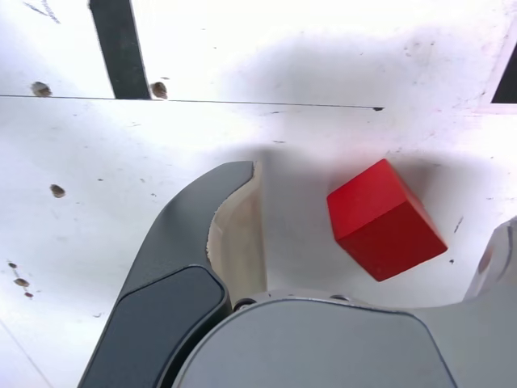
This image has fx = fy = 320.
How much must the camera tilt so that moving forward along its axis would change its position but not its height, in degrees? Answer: 56
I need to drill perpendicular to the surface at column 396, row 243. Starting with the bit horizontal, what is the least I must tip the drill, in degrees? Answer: 88
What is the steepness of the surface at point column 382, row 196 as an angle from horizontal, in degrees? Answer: 90
